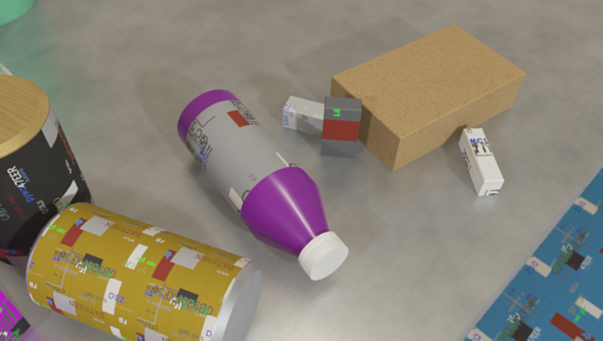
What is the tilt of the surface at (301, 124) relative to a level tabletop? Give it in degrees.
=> 90 degrees
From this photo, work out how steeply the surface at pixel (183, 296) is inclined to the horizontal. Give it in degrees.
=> 20 degrees
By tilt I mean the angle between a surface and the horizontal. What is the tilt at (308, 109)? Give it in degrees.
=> 0 degrees
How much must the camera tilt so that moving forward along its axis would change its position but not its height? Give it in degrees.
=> 49 degrees
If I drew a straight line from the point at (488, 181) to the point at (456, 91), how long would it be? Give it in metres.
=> 0.08 m
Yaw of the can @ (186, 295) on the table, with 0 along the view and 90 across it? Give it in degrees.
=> 71 degrees
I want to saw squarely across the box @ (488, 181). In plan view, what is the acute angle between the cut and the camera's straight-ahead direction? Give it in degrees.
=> 85 degrees
